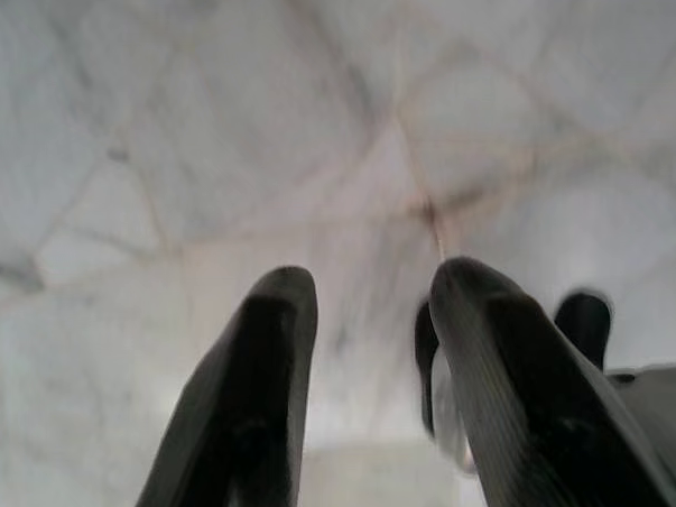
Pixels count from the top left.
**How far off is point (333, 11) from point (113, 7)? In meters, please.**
0.394

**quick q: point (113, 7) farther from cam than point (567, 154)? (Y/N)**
Y

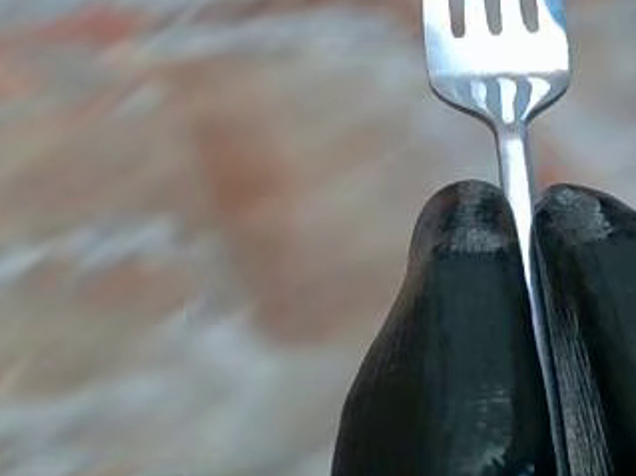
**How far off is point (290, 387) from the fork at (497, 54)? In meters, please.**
0.111

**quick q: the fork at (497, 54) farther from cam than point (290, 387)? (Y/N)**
N

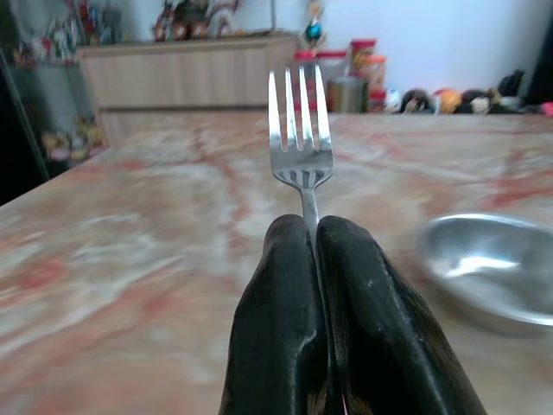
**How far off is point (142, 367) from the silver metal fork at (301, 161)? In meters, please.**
0.179

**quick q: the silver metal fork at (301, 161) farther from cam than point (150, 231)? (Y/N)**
N

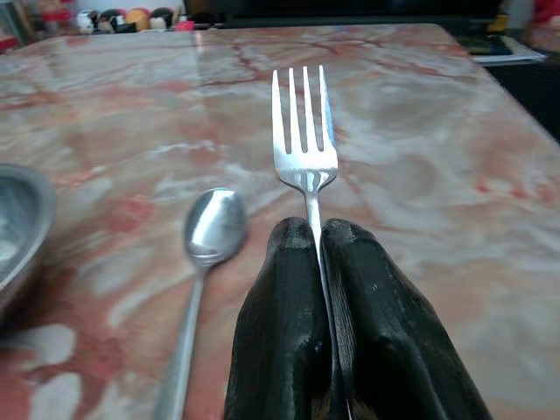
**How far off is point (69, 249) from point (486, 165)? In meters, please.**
0.316

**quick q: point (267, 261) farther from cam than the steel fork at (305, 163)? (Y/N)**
N

